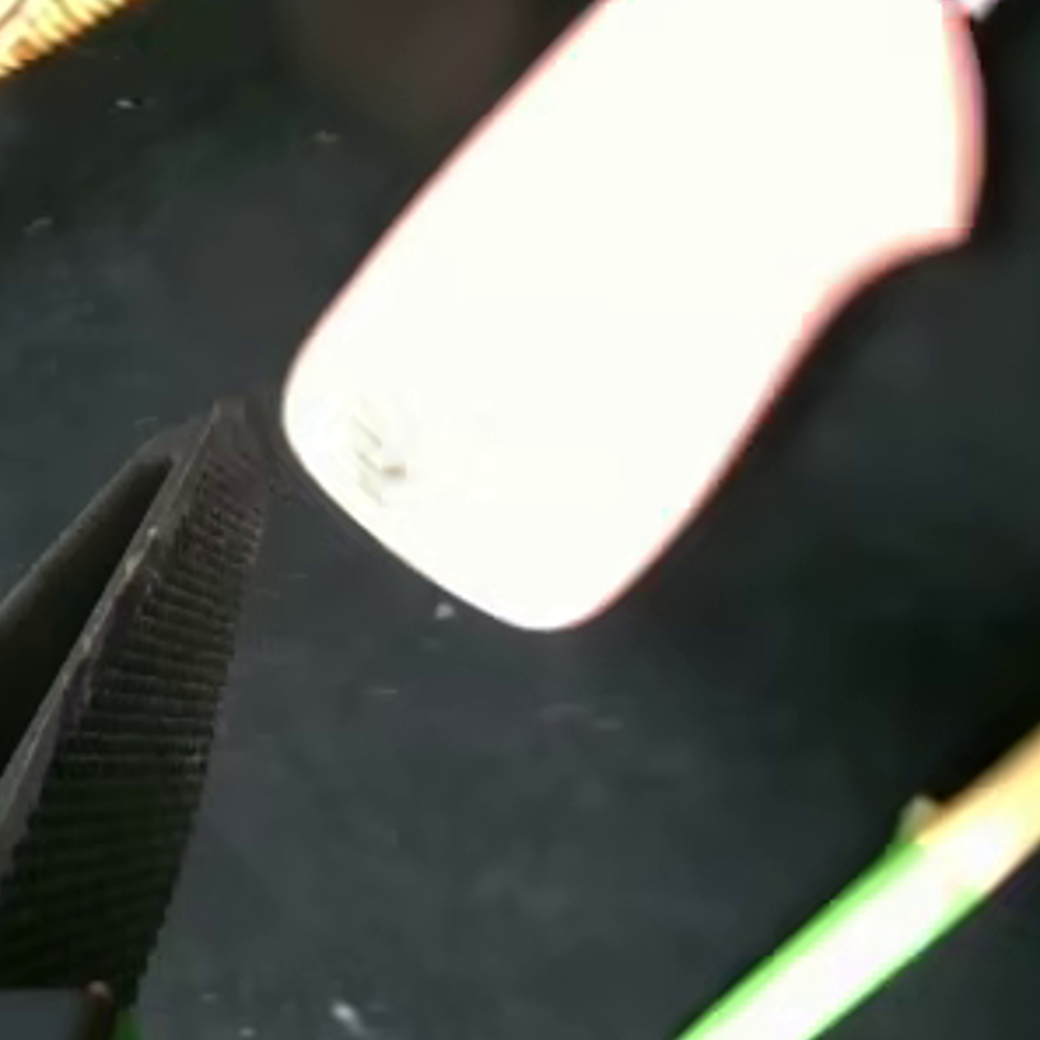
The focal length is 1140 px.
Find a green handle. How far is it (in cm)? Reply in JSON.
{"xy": [905, 901], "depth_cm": 18.0}
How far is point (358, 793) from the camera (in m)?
0.202
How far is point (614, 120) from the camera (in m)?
0.130
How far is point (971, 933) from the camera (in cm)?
19.0
